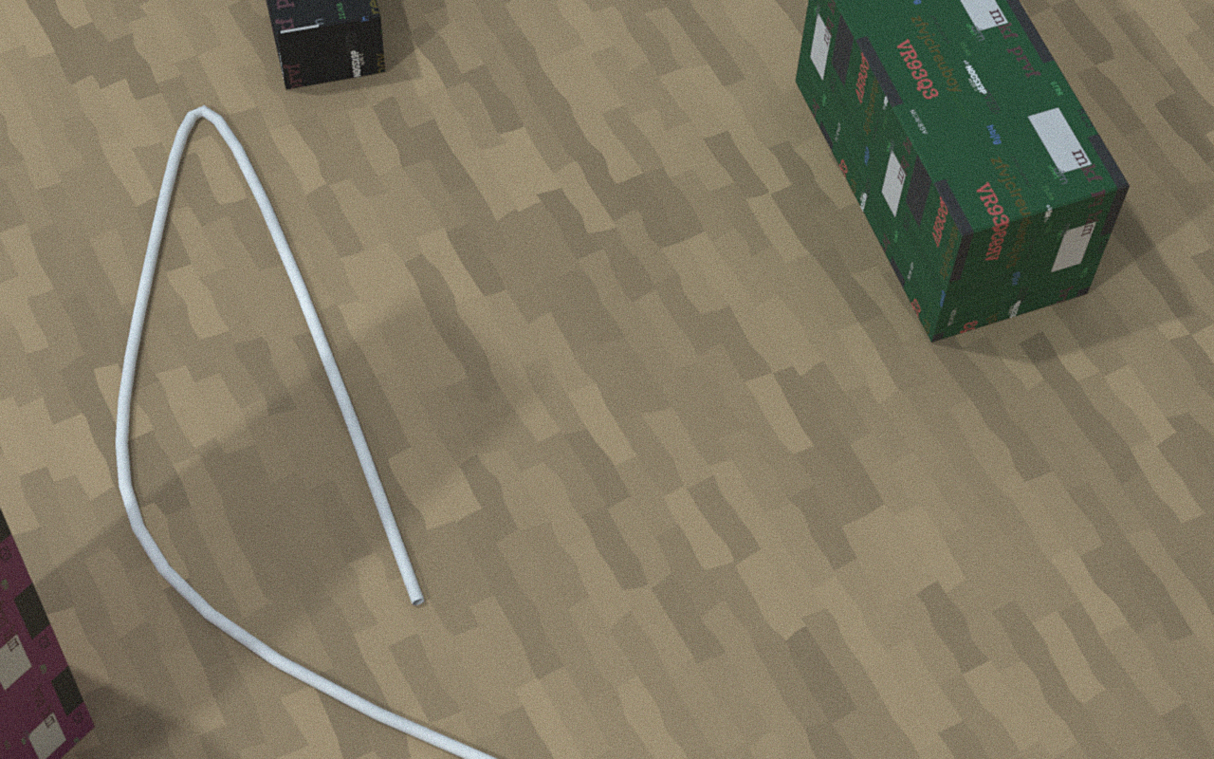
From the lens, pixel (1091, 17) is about 97.2 cm away.
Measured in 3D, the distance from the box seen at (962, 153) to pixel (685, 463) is 15.6 cm.
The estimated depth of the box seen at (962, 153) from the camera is 83.9 cm.
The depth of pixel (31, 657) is 72.1 cm.
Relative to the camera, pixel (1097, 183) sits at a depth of 83.3 cm.
